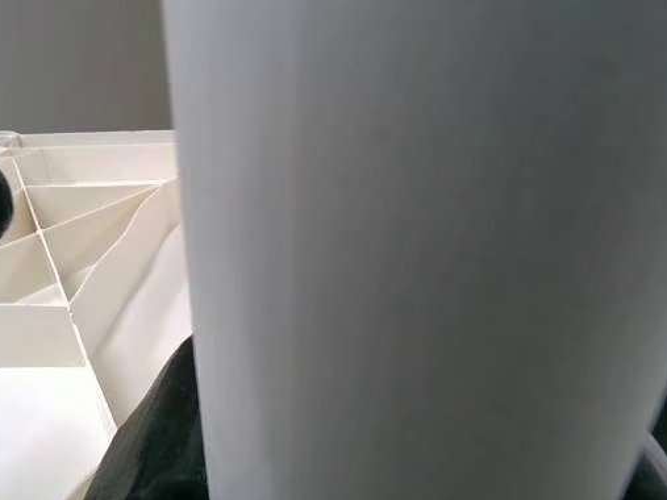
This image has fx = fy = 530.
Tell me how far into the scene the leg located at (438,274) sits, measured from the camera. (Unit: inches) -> Estimated at 2.0 in.
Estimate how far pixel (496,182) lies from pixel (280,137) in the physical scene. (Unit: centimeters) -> Just about 2.0 cm.
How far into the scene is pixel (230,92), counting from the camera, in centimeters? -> About 5.0 cm from the camera.
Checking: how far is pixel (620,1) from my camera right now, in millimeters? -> It's roughly 43 mm from the lens.
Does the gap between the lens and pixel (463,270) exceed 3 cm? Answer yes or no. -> yes
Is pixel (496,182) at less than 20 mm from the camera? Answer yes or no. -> no
